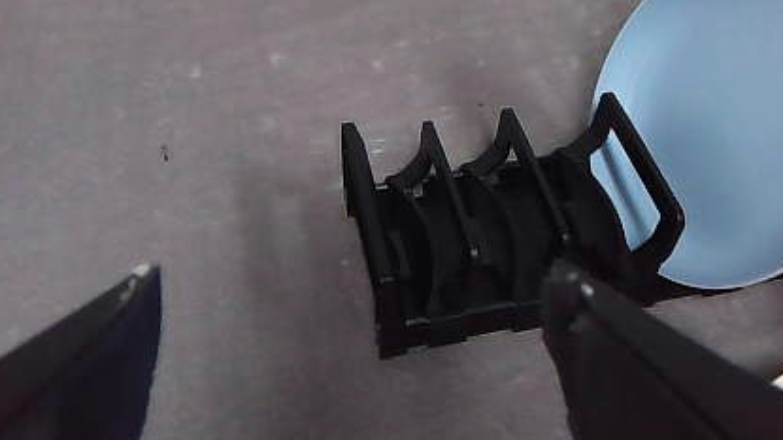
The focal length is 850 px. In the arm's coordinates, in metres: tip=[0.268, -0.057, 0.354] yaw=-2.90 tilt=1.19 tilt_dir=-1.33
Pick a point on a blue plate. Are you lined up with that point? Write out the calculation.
Blue plate: at (746, 110)
Spot straight below the gripper: below the picture
Offset right in the picture ≈ 0.225 m
Offset up in the picture ≈ 0.293 m
Picture right, in the arm's axes = (cos(yaw), sin(yaw)) = (cos(-2.90), sin(-2.90)) = (-0.971, -0.239)
Picture up, in the arm's axes = (-sin(yaw), cos(yaw)) = (0.239, -0.971)
Move = offset right × picture right + offset up × picture up = 0.225 × (-0.971, -0.239) + 0.293 × (0.239, -0.971) = (-0.148, -0.338) m
Target = tip + move = (0.268, -0.057) + (-0.148, -0.338) = (0.120, -0.395) m
Distance to move = √((-0.148)² + (-0.338)²) = 0.369 m
Lined up (within 0.02 m)? 0.369 ≥ 0.02, so no
